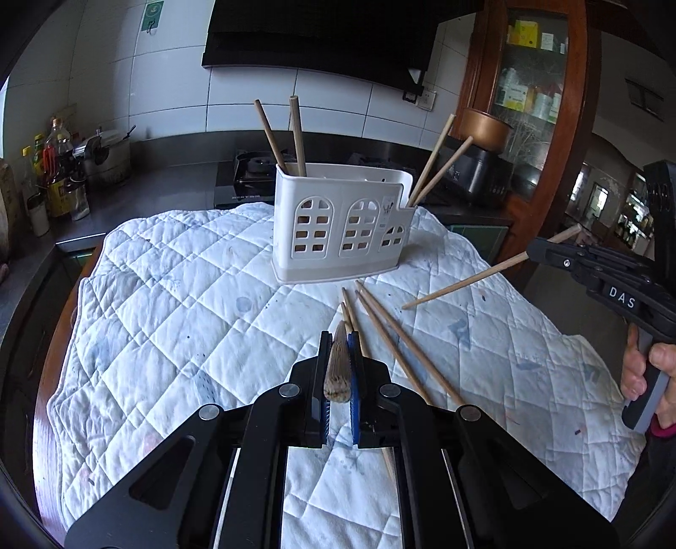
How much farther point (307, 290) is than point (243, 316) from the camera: 5.6 cm.
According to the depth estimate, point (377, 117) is 100.1 cm from the camera.
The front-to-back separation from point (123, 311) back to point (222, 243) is 14.5 cm.
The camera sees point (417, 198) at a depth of 33.3 cm.
